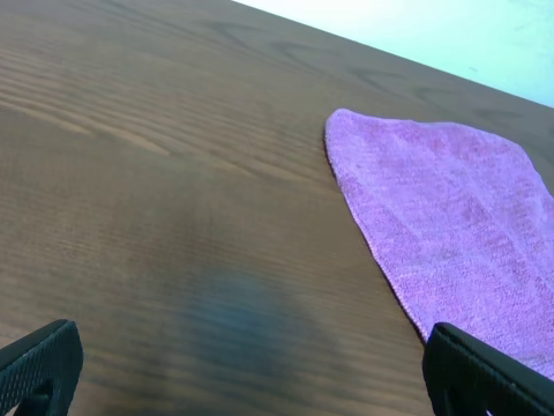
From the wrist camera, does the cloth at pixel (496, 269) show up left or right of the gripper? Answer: Right for the cloth at pixel (496, 269).
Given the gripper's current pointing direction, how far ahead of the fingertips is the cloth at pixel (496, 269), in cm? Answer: About 21 centimeters.
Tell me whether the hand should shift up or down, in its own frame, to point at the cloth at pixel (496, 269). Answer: You'd move down.
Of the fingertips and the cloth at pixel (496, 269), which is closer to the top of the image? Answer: The cloth at pixel (496, 269) is nearer the top of the image than the fingertips.
